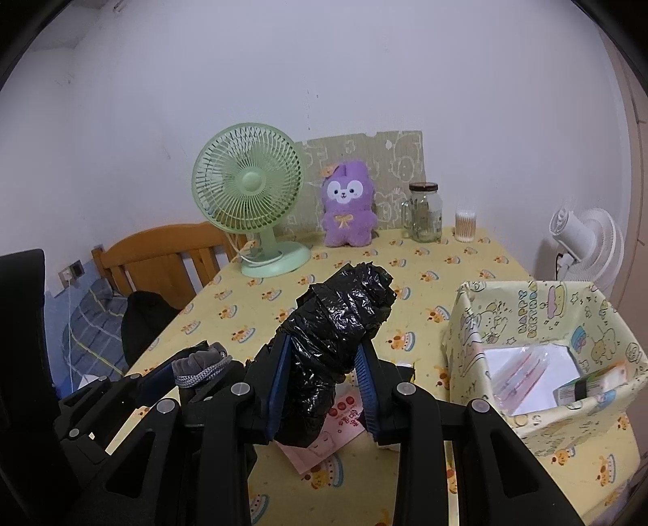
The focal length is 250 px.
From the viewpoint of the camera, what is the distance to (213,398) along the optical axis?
0.232 ft

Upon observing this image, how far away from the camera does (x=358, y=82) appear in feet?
1.674

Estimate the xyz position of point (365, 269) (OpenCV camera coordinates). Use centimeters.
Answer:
(2.2, -0.5, 12.1)

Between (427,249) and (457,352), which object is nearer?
(457,352)

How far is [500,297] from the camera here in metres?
0.209

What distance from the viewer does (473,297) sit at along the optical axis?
0.211 m

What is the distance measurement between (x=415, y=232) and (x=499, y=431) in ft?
1.903

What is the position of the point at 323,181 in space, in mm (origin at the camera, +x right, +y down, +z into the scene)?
(5, -275, 665)

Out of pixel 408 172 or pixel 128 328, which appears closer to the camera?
pixel 408 172

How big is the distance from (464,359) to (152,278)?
1126 millimetres

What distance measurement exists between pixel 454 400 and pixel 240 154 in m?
0.480

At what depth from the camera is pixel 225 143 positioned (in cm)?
38.1

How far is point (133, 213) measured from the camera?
794 mm

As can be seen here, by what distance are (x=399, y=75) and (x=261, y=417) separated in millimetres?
754

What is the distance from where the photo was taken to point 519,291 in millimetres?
199

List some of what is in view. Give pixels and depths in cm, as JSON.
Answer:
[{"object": "black plastic roll", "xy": [336, 323], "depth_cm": 11.1}]

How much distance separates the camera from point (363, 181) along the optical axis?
58.8 cm

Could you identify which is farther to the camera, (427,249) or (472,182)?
(472,182)
